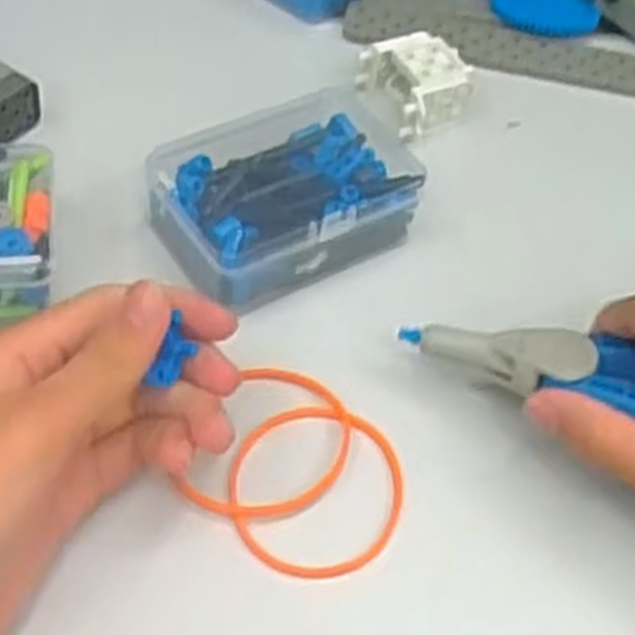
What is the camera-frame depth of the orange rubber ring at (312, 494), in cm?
37.4
